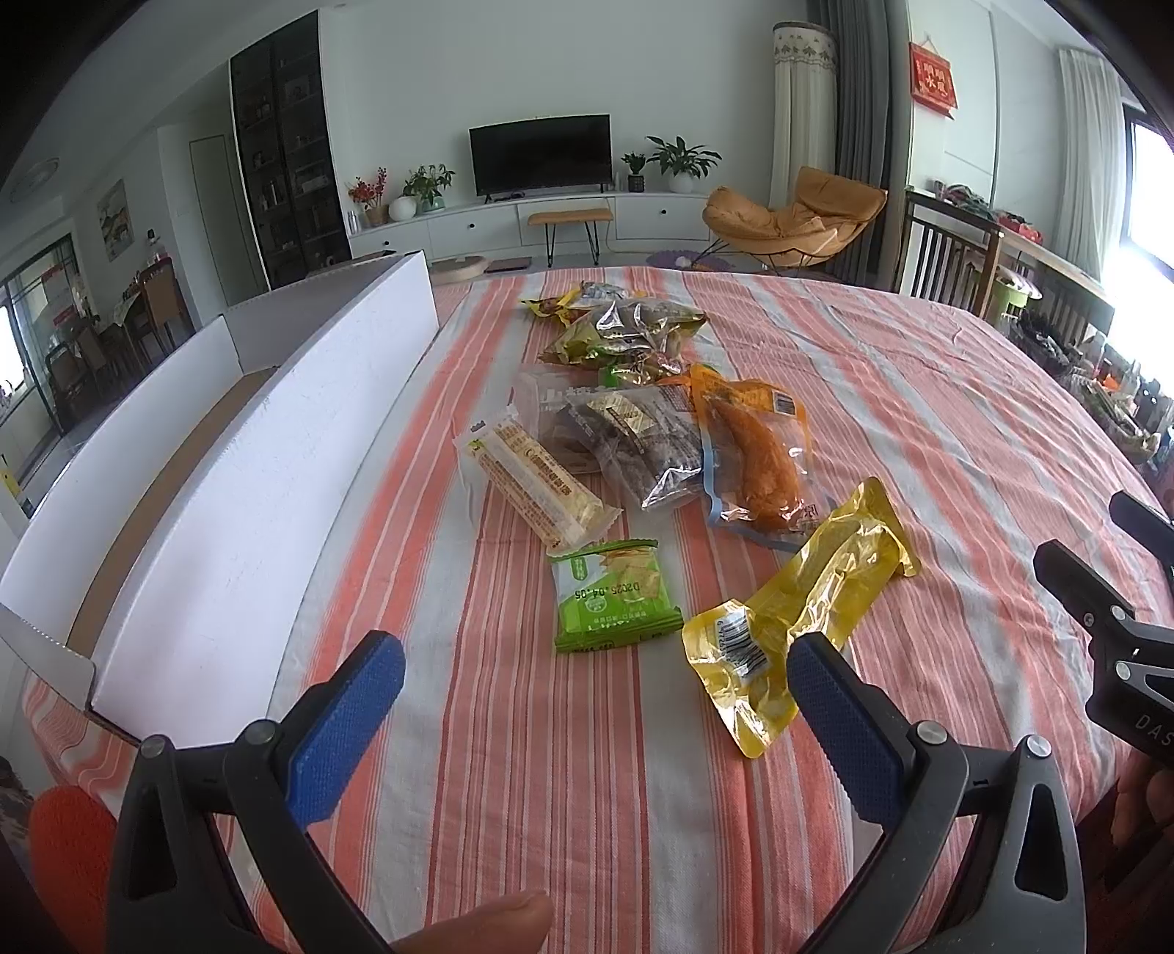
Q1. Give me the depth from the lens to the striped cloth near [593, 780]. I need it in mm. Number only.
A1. 160

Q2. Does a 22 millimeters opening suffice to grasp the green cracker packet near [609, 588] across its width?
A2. no

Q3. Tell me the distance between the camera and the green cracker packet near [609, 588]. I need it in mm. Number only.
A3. 218

